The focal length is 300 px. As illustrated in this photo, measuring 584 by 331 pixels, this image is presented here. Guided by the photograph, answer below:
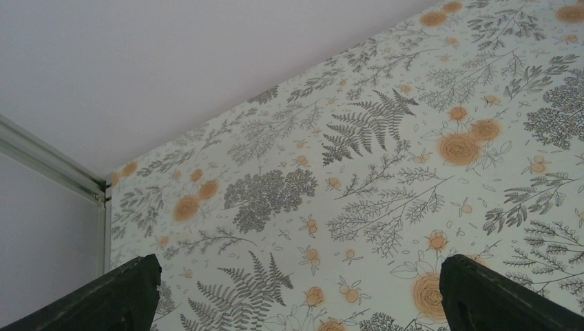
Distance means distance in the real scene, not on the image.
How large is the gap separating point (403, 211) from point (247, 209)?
0.628 ft

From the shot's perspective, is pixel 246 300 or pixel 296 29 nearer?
pixel 246 300

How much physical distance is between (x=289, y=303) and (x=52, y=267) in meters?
0.322

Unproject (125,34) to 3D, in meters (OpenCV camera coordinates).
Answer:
(-0.217, -0.169, 0.382)

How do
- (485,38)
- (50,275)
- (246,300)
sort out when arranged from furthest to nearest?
(485,38) → (50,275) → (246,300)

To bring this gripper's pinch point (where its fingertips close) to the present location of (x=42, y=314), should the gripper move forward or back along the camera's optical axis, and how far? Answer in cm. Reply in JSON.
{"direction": "back", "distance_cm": 3.6}

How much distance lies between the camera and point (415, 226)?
0.318m

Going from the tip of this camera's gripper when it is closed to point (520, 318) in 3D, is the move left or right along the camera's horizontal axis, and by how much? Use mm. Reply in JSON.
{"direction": "right", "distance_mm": 45}

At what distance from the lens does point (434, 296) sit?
0.909 ft

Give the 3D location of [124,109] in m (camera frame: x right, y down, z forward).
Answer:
(-0.259, -0.084, 0.455)

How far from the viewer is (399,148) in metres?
0.376

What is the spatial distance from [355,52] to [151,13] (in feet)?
1.022

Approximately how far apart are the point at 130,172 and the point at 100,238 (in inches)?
4.42

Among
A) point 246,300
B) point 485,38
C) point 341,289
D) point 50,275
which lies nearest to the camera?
point 341,289

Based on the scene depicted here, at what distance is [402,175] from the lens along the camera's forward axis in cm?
35.4

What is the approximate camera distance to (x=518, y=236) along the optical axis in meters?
0.284

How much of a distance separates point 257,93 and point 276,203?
22.7cm

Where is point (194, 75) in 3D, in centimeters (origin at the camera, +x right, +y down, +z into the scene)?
(-15.2, -13.7, 45.8)

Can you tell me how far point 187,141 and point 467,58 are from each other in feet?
1.467

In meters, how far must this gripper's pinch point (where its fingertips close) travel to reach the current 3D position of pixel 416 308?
0.235

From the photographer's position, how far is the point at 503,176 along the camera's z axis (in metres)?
0.320

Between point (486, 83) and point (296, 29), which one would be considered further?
point (296, 29)

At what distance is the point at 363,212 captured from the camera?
343 mm

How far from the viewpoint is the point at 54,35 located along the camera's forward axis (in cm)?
35.6

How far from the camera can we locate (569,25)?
1.327 feet

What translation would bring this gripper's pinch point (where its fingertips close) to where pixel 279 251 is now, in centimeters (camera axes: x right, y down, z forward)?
(-1.8, 6.6, 25.1)

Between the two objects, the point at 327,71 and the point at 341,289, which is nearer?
the point at 341,289
